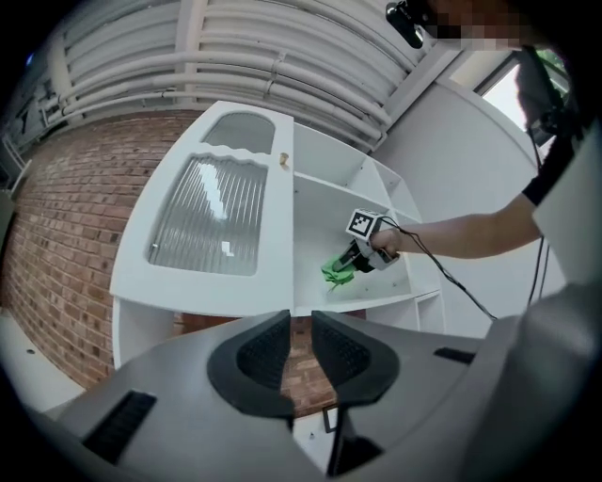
What's the camera depth reading for the spot at pixel (245, 186) (centimetres)? Digits only.
Answer: 26.7
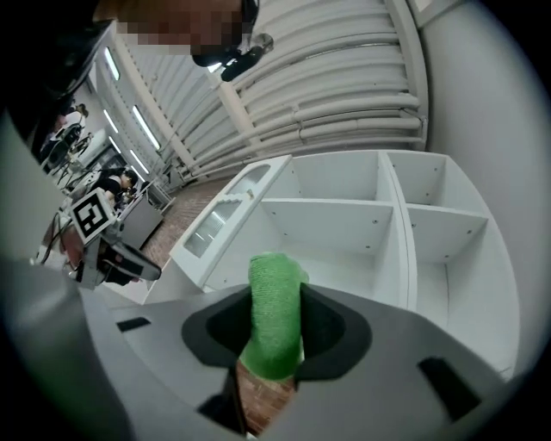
What's the camera depth reading for the spot at pixel (233, 112) (centimetres)? Digits only.
Answer: 130.3
